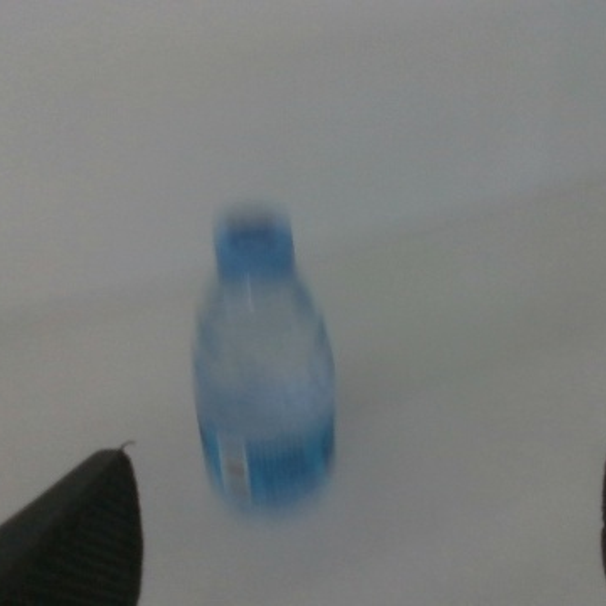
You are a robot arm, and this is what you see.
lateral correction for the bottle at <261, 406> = 0.040 metres to the left
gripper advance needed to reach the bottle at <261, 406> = 0.191 metres
